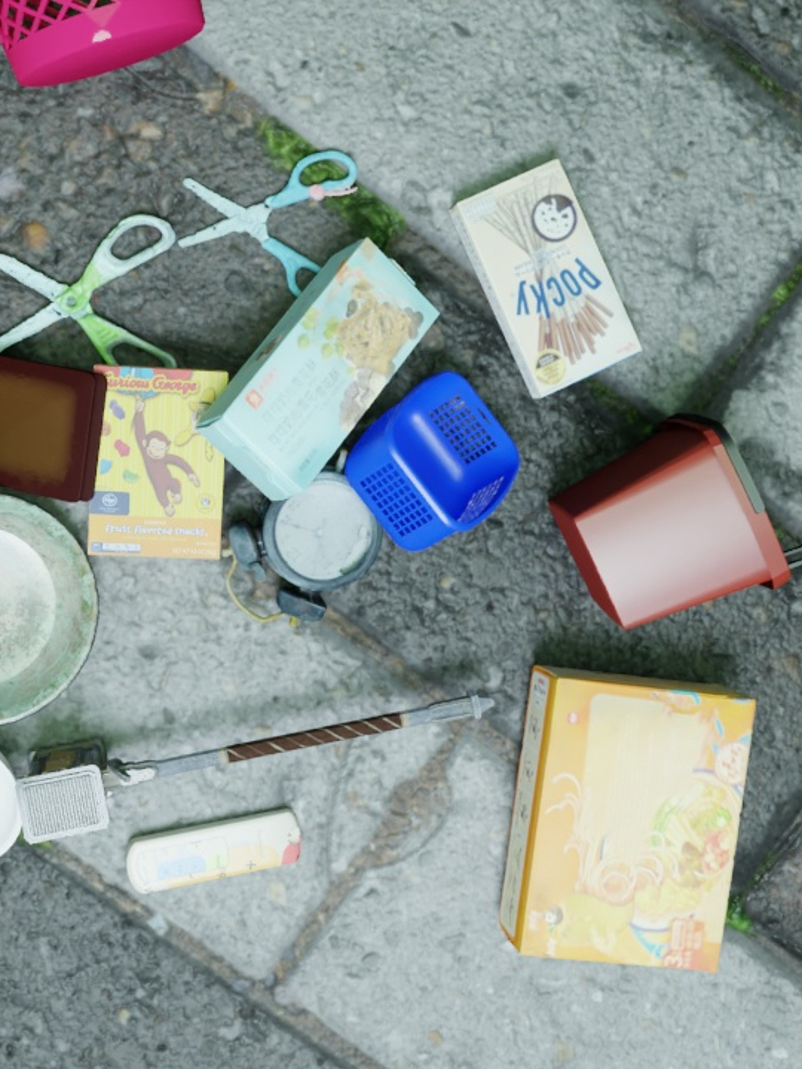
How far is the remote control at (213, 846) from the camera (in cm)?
96.7
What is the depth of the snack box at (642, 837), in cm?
96.5
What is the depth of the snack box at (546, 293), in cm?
96.5
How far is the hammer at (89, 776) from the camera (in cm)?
92.5
